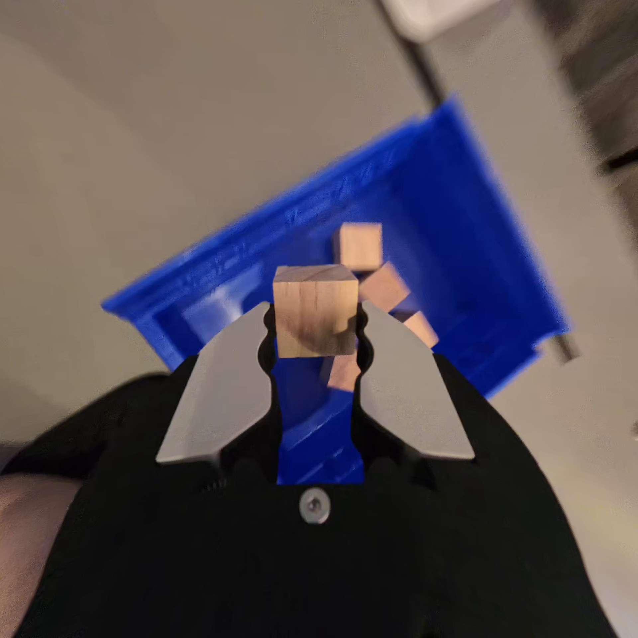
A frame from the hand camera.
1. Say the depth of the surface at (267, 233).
0.208m
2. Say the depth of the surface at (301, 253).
0.280m
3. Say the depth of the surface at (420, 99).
0.298m
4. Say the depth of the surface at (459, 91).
0.307m
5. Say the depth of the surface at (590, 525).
0.420m
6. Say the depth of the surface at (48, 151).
0.233m
